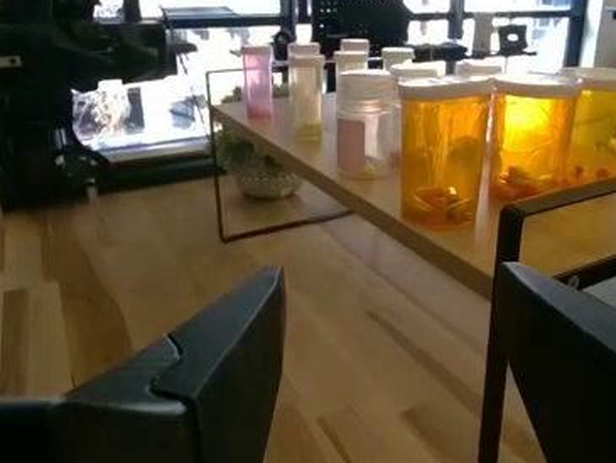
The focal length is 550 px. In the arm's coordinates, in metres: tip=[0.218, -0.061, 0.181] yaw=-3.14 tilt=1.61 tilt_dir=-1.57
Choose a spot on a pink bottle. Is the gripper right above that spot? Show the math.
Pink bottle: pixel (257, 54)
Going straight down, the gripper lands: below the picture
Offset right in the picture ~ -0.094 m
Offset up in the picture ~ 0.417 m
Picture right, in the arm's axes = (cos(yaw), sin(yaw)) = (cos(-3.14), sin(-3.14)) = (-1.000, -0.002)
Picture up, in the arm's axes = (-sin(yaw), cos(yaw)) = (0.002, -1.000)
Move = offset right * picture right + offset up * picture up = -0.094 * (-1.000, -0.002) + 0.417 * (0.002, -1.000) = (0.095, -0.417) m
New position = tip + move = (0.218, -0.061) + (0.095, -0.417) = (0.313, -0.478) m
Distance to move = sqrt(0.095**2 + (-0.417)**2) = 0.428 m
Lined up (within 0.02 m)? 0.428 >= 0.02, so no
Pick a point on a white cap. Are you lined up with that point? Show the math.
White cap: pixel (605, 80)
Going straight down, the gripper lands: below the picture
Offset right in the picture ~ 0.123 m
Offset up in the picture ~ 0.190 m
Picture right, in the arm's axes = (cos(yaw), sin(yaw)) = (cos(-3.14), sin(-3.14)) = (-1.000, -0.002)
Picture up, in the arm's axes = (-sin(yaw), cos(yaw)) = (0.002, -1.000)
Move = offset right * picture right + offset up * picture up = 0.123 * (-1.000, -0.002) + 0.190 * (0.002, -1.000) = (-0.123, -0.190) m
New position = tip + move = (0.218, -0.061) + (-0.123, -0.190) = (0.095, -0.251) m
Distance to move = sqrt((-0.123)**2 + (-0.190)**2) = 0.226 m
Lined up (within 0.02 m)? 0.226 >= 0.02, so no
